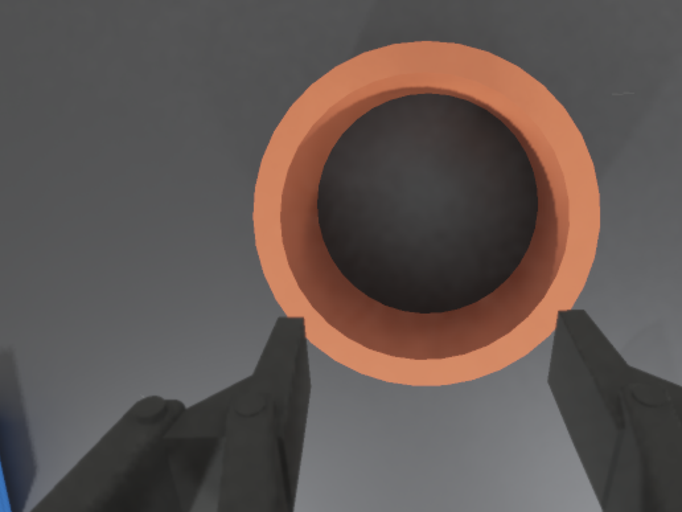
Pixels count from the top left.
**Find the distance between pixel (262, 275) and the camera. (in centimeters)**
Roughly 21.1 centimeters from the viewpoint.

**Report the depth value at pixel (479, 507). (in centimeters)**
It's 21.2 centimeters away.

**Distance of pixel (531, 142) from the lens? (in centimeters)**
16.5 centimeters or so.

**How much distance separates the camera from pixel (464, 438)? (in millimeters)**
The camera is 209 millimeters from pixel (464, 438).

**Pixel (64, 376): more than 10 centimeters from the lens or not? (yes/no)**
Yes

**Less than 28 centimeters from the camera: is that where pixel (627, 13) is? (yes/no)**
Yes

